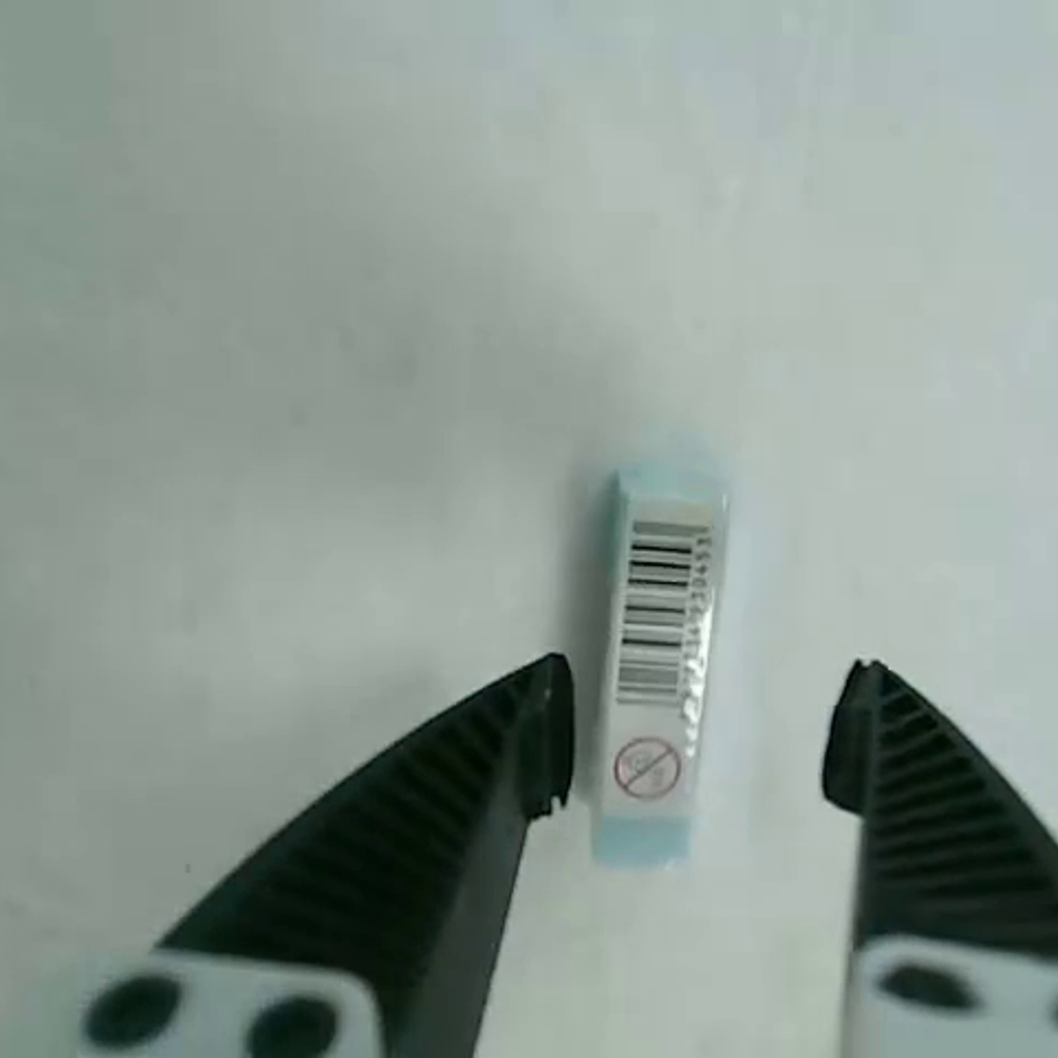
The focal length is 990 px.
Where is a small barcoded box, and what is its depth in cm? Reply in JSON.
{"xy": [655, 664], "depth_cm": 16.2}
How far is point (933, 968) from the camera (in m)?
0.079
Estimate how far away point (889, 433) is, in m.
0.162
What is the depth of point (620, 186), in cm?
15.1
